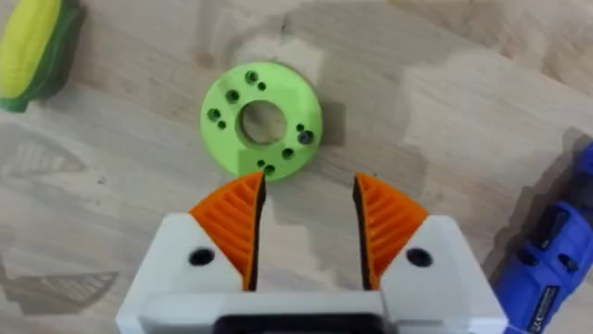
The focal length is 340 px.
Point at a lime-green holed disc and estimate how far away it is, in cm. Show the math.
Location: (258, 82)
Endpoints: (200, 121), (321, 121)
Size in the image = 321 - 200 = 121 px
Actual size ≈ 8.8 cm
Depth = focal length * actual size / size in the image = 340 * 8.8 / 121 = 24.7 cm
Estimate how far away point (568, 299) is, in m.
0.318
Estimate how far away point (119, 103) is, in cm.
26.3
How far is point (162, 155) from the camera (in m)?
0.276
